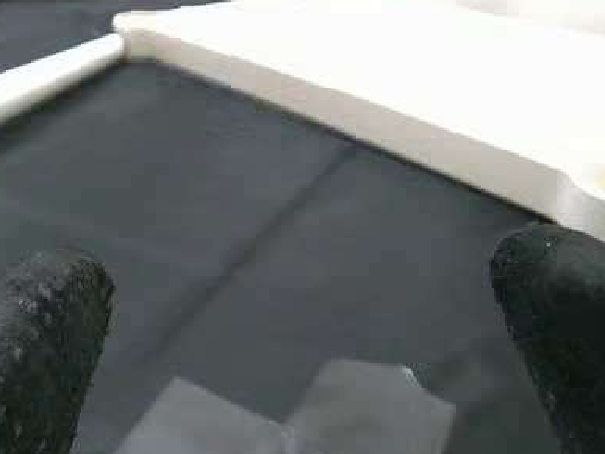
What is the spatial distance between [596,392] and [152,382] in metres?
0.22

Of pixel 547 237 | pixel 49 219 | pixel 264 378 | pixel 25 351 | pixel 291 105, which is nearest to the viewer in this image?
pixel 25 351

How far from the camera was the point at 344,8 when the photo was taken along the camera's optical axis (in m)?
0.85

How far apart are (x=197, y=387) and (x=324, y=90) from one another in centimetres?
32.1

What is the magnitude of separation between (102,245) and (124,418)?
0.429 ft

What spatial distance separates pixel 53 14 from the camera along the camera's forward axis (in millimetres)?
808

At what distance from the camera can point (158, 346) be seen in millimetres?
290

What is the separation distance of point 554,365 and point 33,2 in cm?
92.4

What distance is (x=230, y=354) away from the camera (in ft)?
0.95

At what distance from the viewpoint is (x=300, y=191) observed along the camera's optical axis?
43.0 centimetres

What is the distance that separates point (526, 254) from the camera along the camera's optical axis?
0.10m

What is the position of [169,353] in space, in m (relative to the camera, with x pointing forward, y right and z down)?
(0.287, -0.062, 0.059)

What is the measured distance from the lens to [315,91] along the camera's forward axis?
535 mm

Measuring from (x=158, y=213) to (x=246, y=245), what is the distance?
0.07 meters

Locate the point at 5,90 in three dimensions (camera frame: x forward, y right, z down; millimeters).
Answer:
(476, -234, -107)

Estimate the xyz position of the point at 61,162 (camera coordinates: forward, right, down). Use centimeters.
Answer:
(44.3, -17.5, -4.6)

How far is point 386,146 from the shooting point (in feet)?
1.64

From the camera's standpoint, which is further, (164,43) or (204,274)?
(164,43)

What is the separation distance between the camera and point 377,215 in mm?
410

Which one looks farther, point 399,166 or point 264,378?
point 399,166

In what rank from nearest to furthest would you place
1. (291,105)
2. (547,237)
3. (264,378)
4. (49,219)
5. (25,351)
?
(25,351) < (547,237) < (264,378) < (49,219) < (291,105)

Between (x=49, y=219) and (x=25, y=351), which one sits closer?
(x=25, y=351)

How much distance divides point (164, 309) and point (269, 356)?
0.200 ft
